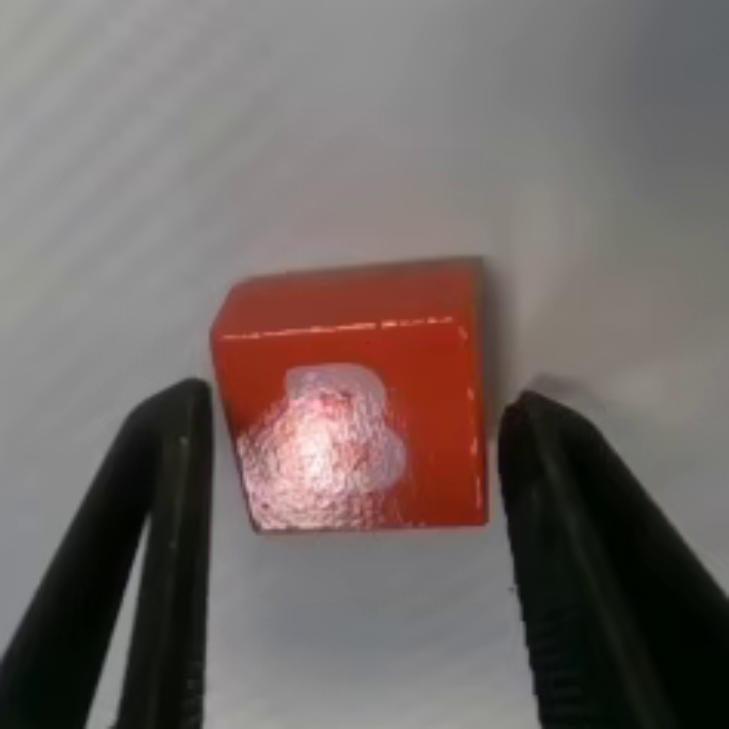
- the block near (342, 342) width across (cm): 3.0
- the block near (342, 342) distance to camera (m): 0.113
